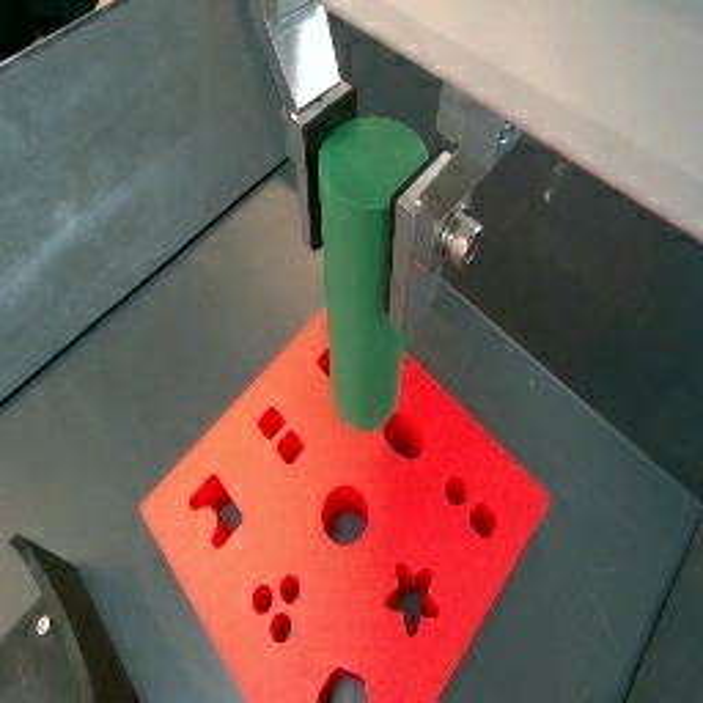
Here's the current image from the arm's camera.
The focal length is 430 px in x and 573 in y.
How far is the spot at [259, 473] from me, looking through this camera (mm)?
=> It's roughly 343 millimeters from the lens.
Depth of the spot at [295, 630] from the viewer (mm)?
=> I'd estimate 295 millimeters.
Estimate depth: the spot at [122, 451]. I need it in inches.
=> It's about 16.2 inches away.
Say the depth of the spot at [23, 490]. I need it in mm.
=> Maybe 399 millimeters.
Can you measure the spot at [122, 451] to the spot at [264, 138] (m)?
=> ~0.335 meters
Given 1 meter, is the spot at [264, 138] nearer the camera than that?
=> Yes.
